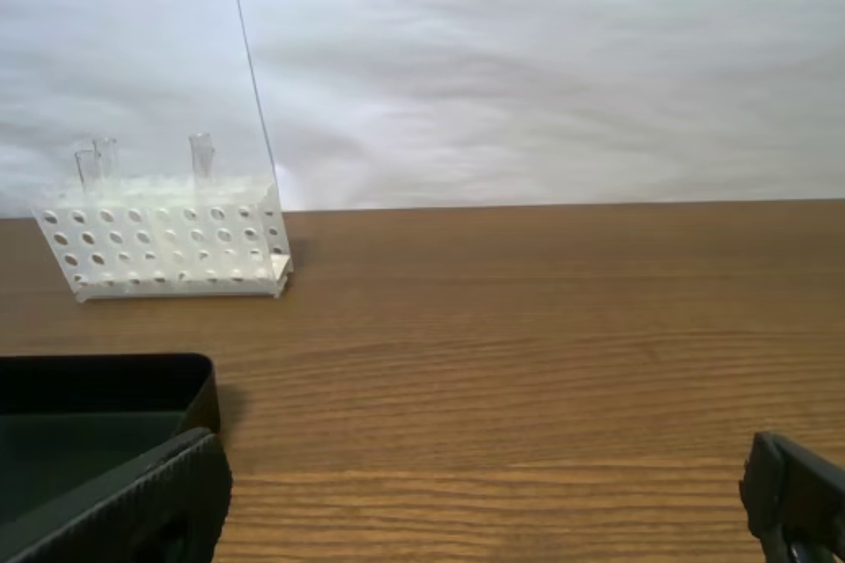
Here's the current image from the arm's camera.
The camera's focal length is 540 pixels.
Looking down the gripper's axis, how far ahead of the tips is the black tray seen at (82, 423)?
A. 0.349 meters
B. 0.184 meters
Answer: B
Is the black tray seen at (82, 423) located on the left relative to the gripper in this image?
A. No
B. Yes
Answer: B
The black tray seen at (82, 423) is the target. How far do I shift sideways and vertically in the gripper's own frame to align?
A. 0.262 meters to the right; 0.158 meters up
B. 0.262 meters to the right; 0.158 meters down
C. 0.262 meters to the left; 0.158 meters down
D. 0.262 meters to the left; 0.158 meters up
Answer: C
